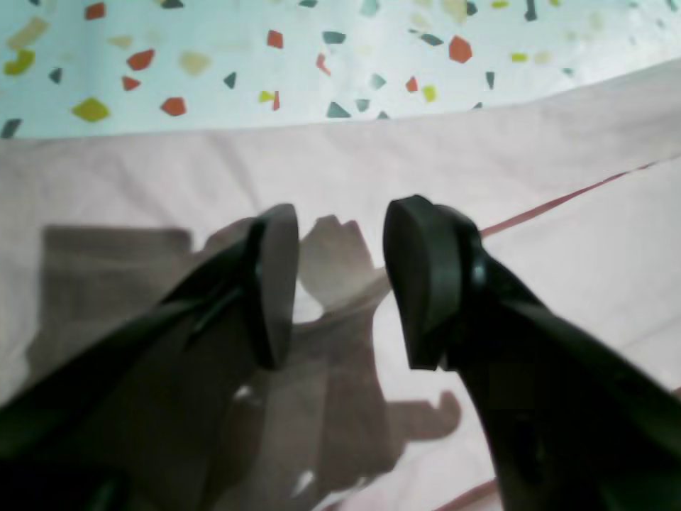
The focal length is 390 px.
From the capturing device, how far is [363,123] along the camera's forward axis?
6.60 inches

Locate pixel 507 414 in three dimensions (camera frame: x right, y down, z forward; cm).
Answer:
(3.3, 3.1, 7.3)

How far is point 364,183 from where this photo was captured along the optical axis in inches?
6.32

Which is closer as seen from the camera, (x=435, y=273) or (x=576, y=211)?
(x=435, y=273)

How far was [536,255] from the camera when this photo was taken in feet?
0.535

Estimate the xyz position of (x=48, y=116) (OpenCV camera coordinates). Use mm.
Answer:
(-112, -54, 153)

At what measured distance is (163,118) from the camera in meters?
0.160

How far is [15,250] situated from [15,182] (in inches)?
0.98

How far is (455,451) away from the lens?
0.144m

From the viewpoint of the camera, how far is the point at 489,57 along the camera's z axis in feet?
0.600

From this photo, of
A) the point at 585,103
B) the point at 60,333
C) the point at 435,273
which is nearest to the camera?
the point at 435,273

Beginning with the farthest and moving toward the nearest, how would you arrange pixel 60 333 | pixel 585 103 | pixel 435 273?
pixel 585 103, pixel 60 333, pixel 435 273

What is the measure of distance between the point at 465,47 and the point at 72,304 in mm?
195

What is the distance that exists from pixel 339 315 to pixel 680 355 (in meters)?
0.154

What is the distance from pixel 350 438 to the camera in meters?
0.141

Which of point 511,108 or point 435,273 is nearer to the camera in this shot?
point 435,273

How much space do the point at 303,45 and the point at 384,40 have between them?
0.038 metres

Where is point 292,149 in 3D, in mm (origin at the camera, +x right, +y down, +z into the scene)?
(-19, -43, 158)

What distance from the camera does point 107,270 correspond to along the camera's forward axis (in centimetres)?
13.5

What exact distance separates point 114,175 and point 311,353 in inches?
3.84

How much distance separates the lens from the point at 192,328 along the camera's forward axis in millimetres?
72

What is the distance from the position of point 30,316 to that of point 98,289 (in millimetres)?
21
